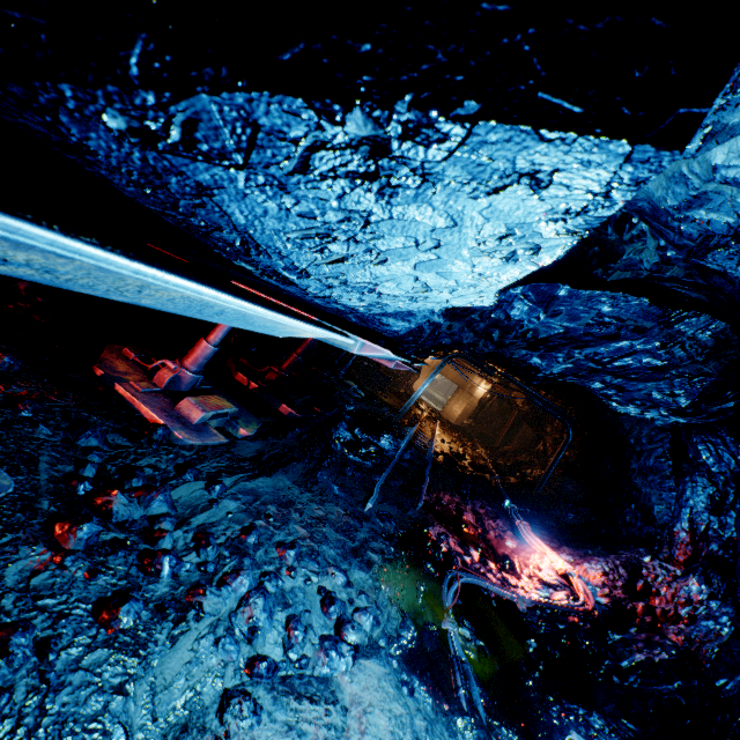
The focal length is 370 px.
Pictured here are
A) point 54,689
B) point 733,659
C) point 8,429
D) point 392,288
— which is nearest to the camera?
point 392,288

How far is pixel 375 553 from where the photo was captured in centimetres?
476

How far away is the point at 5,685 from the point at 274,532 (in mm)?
2354

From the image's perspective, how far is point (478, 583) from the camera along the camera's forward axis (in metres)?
5.61

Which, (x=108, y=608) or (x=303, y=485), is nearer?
(x=108, y=608)

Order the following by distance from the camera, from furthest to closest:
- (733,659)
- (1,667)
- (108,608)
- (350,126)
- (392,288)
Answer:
(733,659)
(108,608)
(1,667)
(392,288)
(350,126)

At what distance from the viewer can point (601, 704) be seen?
4.38 metres

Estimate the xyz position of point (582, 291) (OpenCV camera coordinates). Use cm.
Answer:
(263, -97, 459)

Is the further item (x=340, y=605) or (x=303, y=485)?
(x=303, y=485)

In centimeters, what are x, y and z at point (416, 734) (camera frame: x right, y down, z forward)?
(35, 271, 275)

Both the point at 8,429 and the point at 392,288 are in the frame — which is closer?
the point at 392,288

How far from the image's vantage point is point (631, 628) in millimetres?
5754

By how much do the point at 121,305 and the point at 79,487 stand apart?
4.19 metres

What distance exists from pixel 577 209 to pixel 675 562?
29.4 feet

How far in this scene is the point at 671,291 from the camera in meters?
4.46

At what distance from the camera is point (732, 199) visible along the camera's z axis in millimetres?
2160

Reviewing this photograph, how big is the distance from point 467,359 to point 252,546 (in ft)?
35.5

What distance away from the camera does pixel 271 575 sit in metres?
3.27

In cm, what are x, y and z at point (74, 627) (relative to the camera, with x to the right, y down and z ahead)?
(-161, 140, 202)

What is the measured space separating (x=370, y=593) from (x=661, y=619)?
5.21 metres

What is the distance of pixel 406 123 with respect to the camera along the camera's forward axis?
535 millimetres

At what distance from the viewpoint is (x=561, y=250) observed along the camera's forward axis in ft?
3.21

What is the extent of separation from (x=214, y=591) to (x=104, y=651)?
2.72 ft
